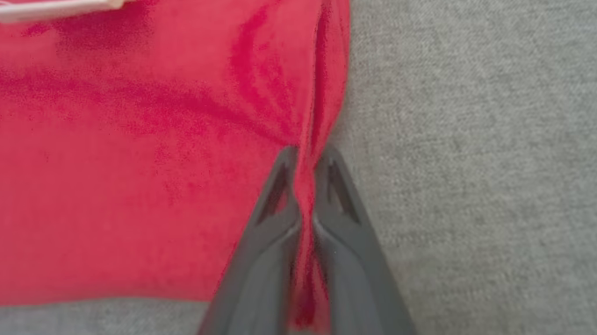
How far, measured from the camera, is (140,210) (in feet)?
0.377

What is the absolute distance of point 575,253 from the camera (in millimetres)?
86

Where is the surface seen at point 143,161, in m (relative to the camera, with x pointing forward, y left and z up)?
(0.122, 0.043, 0.002)

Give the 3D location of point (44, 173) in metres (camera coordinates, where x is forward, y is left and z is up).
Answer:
(0.129, 0.074, -0.001)

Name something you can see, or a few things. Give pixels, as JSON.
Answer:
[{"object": "hem", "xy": [315, 89]}]

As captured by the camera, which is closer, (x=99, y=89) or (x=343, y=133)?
(x=343, y=133)

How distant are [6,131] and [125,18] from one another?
0.173ft

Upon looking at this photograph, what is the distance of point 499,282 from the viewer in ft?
0.286

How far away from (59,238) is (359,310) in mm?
89

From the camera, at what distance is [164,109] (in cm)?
13.0

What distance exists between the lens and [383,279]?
0.069 m

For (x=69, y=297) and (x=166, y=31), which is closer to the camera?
(x=69, y=297)

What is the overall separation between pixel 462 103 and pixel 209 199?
0.226 ft

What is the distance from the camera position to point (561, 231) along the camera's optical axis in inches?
3.49

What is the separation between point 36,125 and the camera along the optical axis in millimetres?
139

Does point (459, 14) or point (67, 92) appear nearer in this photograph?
point (459, 14)

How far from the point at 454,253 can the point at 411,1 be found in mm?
78

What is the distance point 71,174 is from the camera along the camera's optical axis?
126 mm
